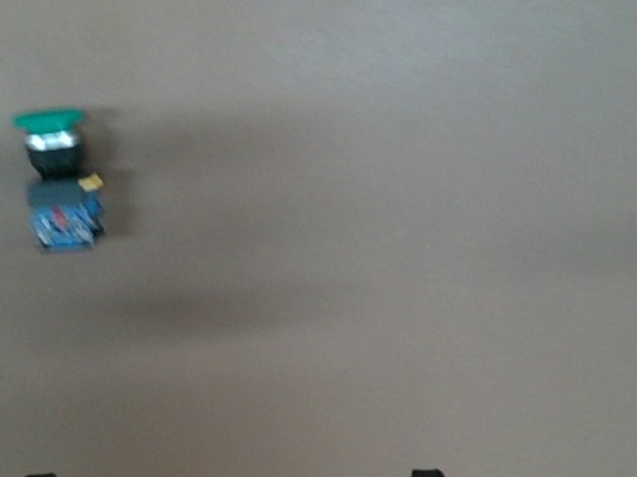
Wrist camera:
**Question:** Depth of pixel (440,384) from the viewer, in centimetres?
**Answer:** 39.6 centimetres

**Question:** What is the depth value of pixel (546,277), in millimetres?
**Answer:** 381 millimetres

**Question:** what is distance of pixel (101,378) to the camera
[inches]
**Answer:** 15.2 inches

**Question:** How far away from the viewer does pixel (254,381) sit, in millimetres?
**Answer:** 390 millimetres

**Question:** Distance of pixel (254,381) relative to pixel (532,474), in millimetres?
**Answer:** 202 millimetres

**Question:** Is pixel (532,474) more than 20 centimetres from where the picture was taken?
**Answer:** yes

